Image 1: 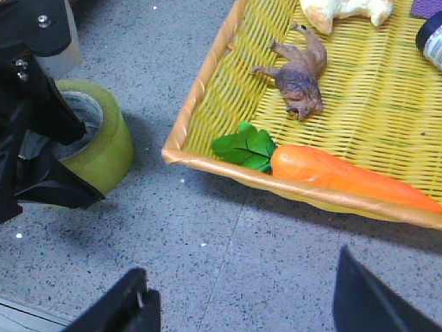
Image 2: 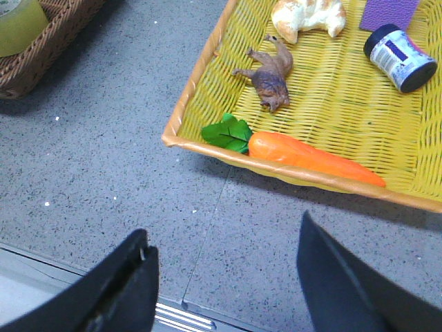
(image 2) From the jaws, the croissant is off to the right as seen in the photo.
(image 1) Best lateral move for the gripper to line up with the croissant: right.
